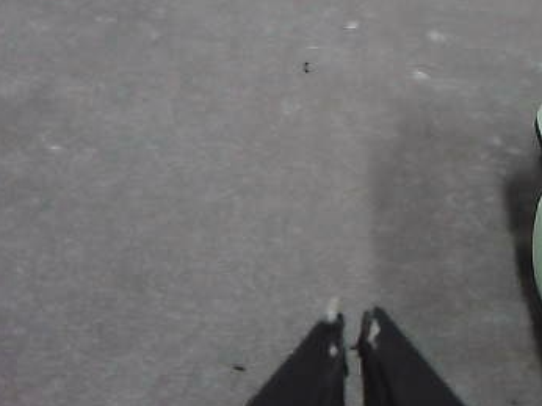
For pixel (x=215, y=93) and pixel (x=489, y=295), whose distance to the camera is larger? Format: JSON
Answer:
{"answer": "pixel (x=215, y=93)"}
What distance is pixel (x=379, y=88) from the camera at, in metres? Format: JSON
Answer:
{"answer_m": 0.438}
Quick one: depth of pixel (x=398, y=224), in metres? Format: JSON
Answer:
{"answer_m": 0.331}
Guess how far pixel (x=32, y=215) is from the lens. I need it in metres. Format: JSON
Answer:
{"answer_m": 0.320}
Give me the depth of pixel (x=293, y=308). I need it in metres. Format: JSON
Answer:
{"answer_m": 0.285}
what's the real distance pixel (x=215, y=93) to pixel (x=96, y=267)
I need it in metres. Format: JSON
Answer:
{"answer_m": 0.153}
